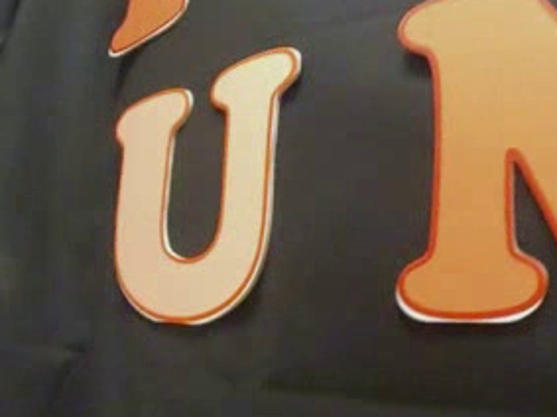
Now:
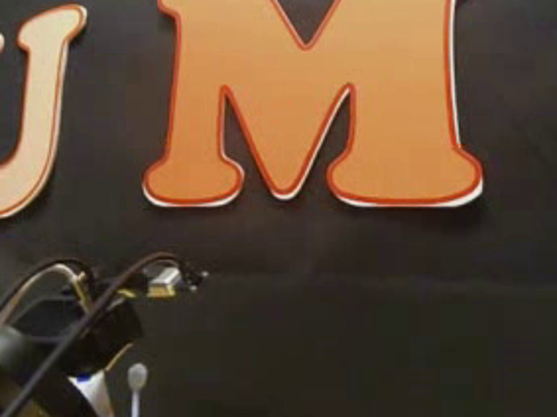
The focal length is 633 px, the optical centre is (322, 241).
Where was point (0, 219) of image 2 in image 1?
[197, 326]
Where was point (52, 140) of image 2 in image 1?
[262, 225]
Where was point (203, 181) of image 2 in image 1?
[487, 287]
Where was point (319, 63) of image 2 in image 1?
out of view
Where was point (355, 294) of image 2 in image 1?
out of view
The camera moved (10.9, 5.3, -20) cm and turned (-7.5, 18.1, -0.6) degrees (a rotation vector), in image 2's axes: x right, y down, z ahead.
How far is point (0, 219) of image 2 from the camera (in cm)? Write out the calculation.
Same point in image 1: (197, 326)
Lens distortion: too large to triangulate
Depth ≈ 78.2 cm
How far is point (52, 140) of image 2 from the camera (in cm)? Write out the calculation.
Same point in image 1: (262, 225)
Lens distortion: too large to triangulate
Depth ≈ 76.1 cm
